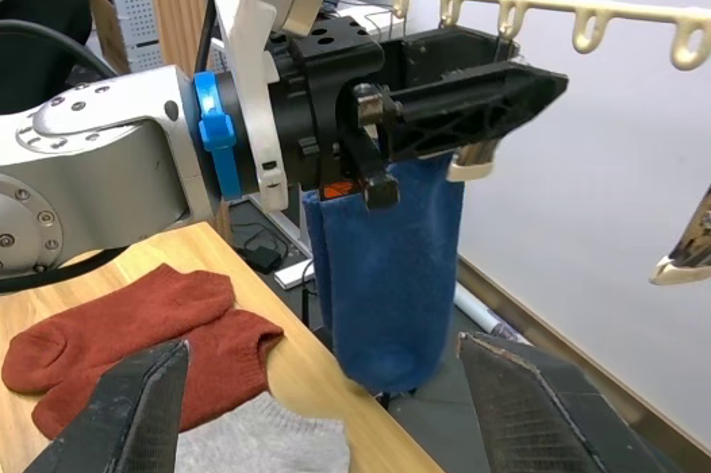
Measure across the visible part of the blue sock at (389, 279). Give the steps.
Real size: about 9.0 cm
Endpoints: (318, 290), (456, 269)
Size in pixels = sqrt((456 - 318)^2 + (290 - 269)^2) = 140 px
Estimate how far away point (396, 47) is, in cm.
22.4
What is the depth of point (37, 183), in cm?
17.9
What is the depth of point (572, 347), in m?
1.106
